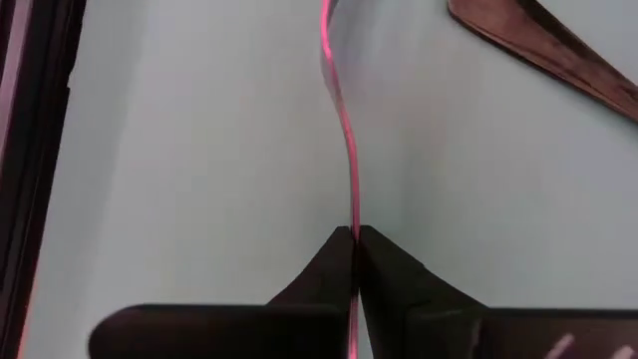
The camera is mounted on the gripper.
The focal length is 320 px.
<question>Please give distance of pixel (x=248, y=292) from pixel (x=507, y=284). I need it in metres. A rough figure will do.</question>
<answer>approx. 0.10 m</answer>
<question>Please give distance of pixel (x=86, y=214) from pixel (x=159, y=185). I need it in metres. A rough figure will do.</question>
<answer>approx. 0.04 m</answer>
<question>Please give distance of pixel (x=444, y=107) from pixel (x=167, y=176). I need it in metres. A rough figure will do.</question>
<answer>approx. 0.11 m</answer>
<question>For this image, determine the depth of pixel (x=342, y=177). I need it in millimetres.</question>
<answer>approx. 120 mm</answer>
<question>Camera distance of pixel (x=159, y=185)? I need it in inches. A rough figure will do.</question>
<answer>approx. 5 in</answer>
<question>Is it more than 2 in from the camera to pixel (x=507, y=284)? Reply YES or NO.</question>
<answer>YES</answer>
